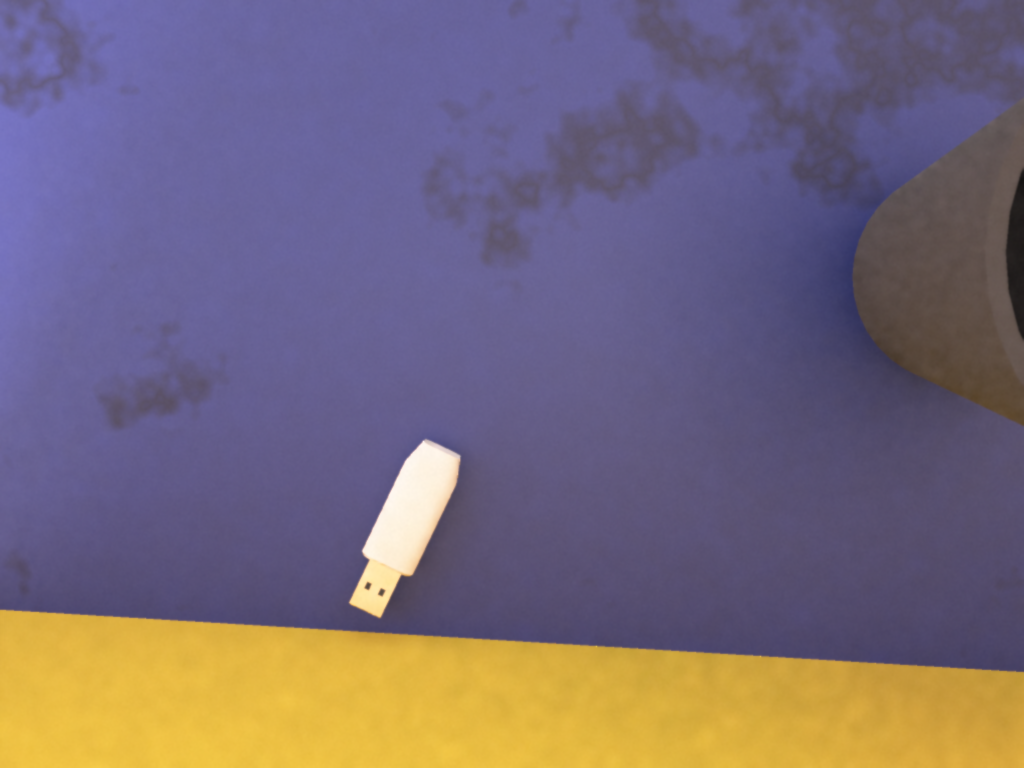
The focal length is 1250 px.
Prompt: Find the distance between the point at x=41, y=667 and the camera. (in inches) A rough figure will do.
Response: ~10 inches.

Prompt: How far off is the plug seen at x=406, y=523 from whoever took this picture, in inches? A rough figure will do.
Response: ~11 inches.

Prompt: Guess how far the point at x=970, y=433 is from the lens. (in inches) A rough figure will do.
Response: ~12 inches.

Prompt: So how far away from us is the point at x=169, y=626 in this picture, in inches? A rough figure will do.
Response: ~12 inches.

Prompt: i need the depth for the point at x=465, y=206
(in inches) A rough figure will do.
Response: ~12 inches.

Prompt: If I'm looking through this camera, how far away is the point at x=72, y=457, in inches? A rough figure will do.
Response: ~12 inches.

